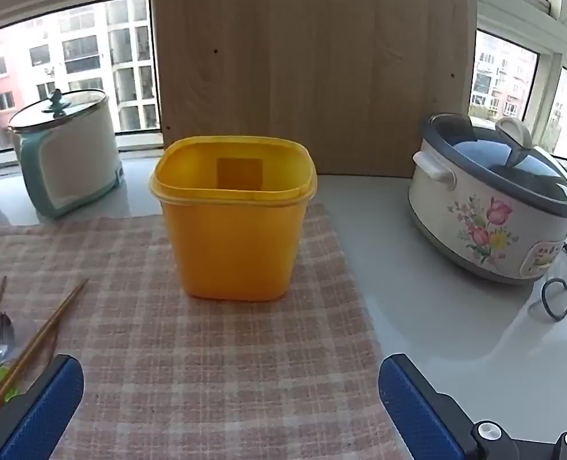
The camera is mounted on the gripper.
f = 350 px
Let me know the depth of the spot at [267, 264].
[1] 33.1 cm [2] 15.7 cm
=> 1
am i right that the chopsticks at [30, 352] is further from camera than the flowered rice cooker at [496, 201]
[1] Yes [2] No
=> 2
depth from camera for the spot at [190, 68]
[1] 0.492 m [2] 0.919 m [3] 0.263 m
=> 1
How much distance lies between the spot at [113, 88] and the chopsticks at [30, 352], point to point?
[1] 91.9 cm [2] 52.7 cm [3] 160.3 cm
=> 2
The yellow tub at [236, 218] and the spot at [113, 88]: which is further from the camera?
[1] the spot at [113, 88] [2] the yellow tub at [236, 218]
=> 1
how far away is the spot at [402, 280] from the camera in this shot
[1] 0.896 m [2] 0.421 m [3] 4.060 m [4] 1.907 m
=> 2
